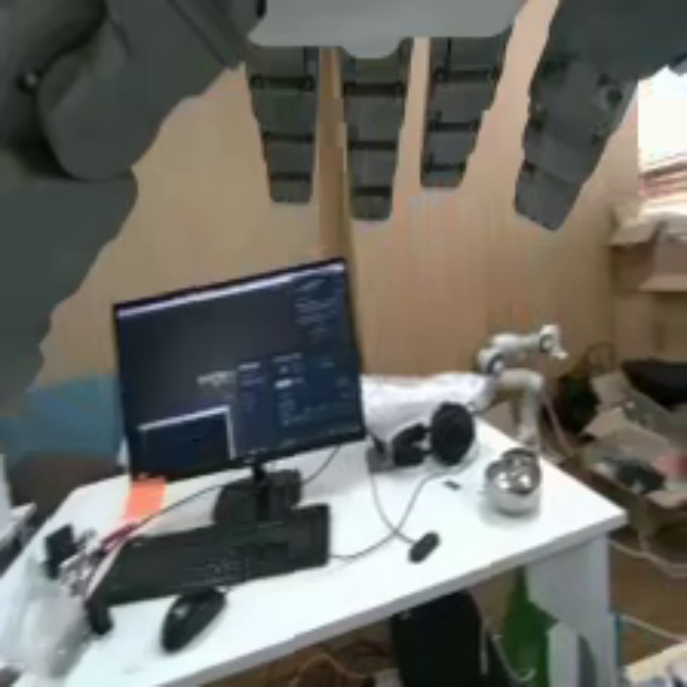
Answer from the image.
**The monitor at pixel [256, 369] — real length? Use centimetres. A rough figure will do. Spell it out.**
Fifty-four centimetres.

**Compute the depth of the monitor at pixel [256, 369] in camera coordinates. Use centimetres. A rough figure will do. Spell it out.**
Ninety-six centimetres.

